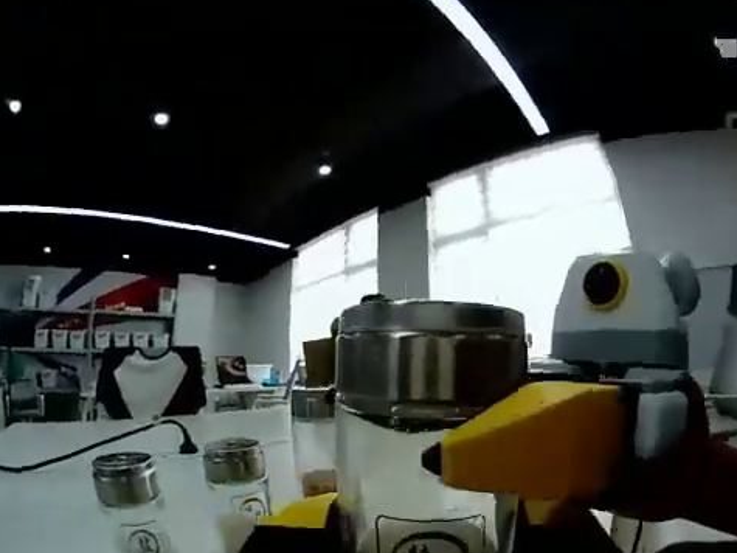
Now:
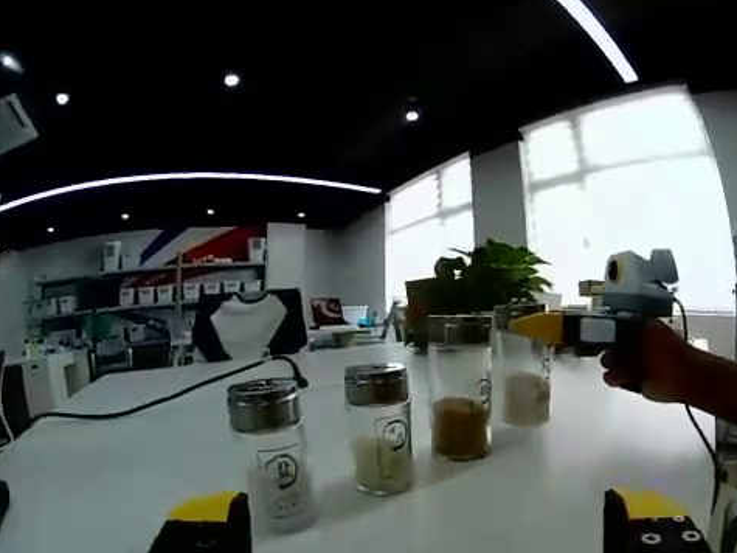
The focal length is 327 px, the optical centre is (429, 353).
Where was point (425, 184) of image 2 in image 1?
[333, 240]
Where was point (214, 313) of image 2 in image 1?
[118, 367]
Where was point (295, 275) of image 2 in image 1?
[203, 330]
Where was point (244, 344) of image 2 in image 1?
[146, 402]
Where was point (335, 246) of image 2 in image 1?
[243, 301]
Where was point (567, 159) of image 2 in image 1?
[473, 213]
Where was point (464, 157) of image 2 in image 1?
[372, 213]
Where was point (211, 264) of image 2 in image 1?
[123, 313]
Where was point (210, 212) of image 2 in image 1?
[125, 256]
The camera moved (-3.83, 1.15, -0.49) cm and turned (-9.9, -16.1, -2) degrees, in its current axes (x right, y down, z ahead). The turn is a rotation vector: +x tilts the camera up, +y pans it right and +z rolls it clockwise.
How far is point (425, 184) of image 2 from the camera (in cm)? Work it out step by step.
Match in image 1: (333, 240)
Lens distortion: too large to triangulate
Depth by eye ~ 362.5 cm
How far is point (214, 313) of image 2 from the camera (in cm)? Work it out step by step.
Match in image 1: (118, 367)
Lens distortion: too large to triangulate
Depth by eye ~ 105.0 cm
